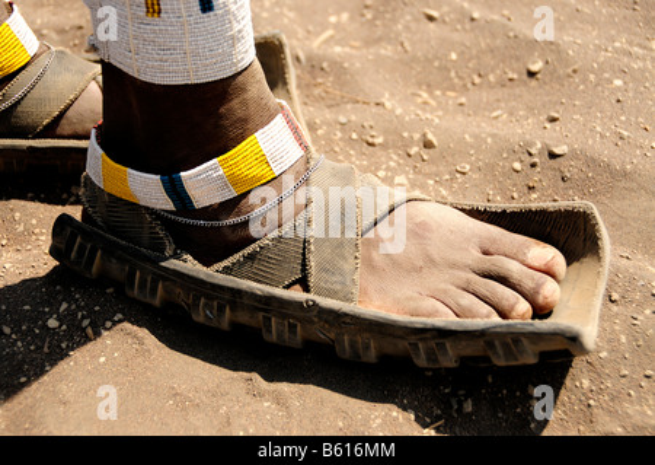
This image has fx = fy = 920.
Less than 75cm from the camera: is that where the tire sandal at (338,274) is?
[A] No
[B] Yes
B
Where along the depth axis is the white beaded band at (205,175), counting from the camera?
[A] 178.2cm
[B] 93.5cm
[C] 49.0cm
C
Work out how far the tire sandal at (338,274) is from point (178,369).
[A] 2.3cm
[B] 10.2cm
[C] 4.9cm
[D] 21.4cm
B
